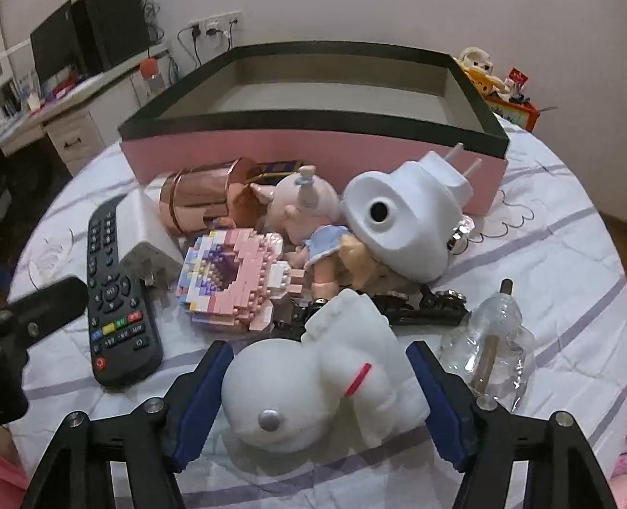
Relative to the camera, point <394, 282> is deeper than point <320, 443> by 0.037 meters.
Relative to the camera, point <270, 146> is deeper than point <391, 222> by 0.067 meters.
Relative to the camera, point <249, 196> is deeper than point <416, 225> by 0.050 meters.
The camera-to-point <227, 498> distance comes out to 0.085 meters.
